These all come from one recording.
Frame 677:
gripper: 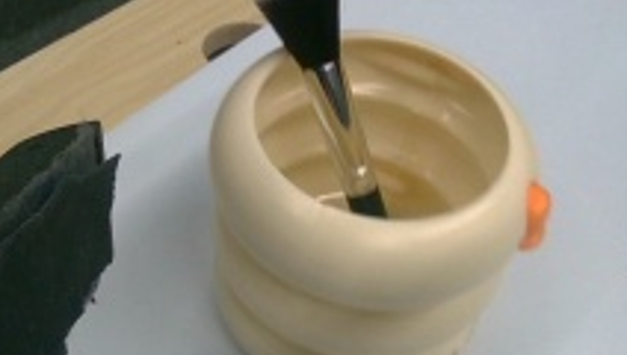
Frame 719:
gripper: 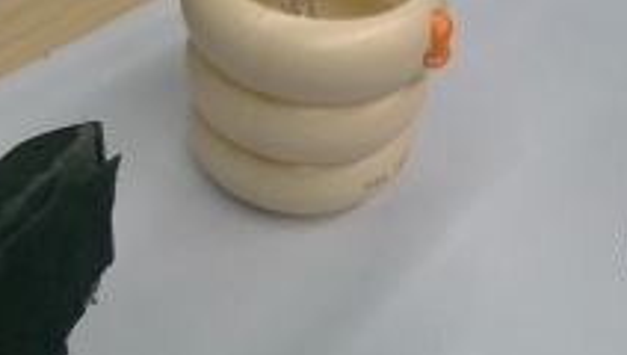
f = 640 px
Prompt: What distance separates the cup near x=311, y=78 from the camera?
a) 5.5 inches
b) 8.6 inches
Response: b) 8.6 inches

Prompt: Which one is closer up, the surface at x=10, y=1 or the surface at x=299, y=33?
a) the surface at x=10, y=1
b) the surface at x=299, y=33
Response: b) the surface at x=299, y=33

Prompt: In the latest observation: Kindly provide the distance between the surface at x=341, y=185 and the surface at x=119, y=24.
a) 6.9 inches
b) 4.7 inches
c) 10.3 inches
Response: a) 6.9 inches

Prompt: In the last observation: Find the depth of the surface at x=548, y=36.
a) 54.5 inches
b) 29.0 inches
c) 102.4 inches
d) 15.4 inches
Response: d) 15.4 inches

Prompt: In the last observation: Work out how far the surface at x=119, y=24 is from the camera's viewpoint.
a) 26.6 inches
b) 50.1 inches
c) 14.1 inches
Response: c) 14.1 inches

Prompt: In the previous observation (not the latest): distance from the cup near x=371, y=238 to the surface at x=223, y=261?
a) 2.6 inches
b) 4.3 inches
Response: a) 2.6 inches

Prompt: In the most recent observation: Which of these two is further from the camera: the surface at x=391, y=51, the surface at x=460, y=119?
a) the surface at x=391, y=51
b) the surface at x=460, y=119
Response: b) the surface at x=460, y=119

